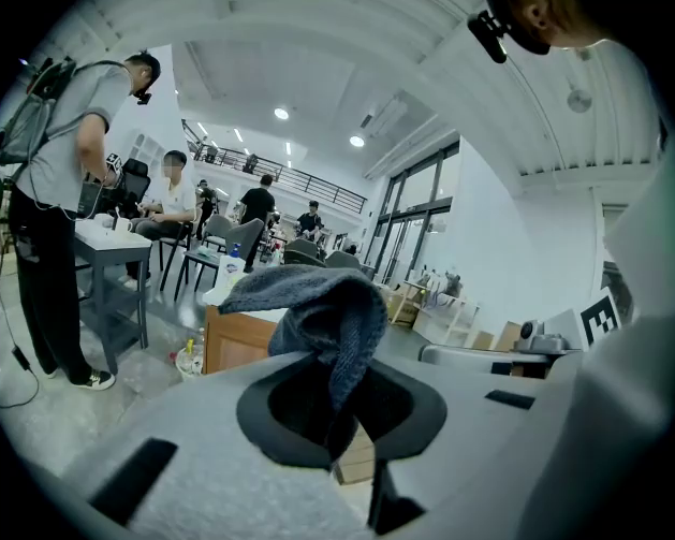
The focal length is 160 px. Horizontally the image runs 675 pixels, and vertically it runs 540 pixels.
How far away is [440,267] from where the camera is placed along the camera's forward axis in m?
2.664

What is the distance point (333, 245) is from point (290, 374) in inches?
237.90

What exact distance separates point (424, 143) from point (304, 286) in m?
5.530

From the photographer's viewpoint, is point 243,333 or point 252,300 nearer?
point 252,300

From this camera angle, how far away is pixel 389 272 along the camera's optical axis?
14.944 feet

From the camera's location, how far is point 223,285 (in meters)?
0.528

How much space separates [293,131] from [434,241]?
18.999 feet

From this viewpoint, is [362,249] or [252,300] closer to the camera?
[252,300]

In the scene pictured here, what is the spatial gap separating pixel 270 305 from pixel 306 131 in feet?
21.900

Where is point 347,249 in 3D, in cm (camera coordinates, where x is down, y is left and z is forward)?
(-74.2, -35.0, 581.9)

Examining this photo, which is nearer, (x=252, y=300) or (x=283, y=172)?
(x=252, y=300)

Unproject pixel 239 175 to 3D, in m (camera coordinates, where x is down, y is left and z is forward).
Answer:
(-3.330, 3.441, 4.706)

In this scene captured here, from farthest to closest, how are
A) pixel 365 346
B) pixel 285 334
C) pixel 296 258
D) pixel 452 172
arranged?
pixel 452 172 > pixel 296 258 > pixel 285 334 > pixel 365 346

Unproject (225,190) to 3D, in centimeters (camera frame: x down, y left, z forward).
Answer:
(-278.5, 391.6, 467.1)

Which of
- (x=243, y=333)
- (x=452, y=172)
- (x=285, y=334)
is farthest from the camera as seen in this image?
(x=452, y=172)

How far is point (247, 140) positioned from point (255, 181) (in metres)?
1.739

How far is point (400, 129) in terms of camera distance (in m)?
3.721

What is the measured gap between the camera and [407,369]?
6.9 cm

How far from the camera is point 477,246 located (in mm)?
2038

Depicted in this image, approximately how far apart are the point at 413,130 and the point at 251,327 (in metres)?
5.461

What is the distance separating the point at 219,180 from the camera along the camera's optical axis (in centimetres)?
452.2

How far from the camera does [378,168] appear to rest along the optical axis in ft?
17.350

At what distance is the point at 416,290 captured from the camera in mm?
2585
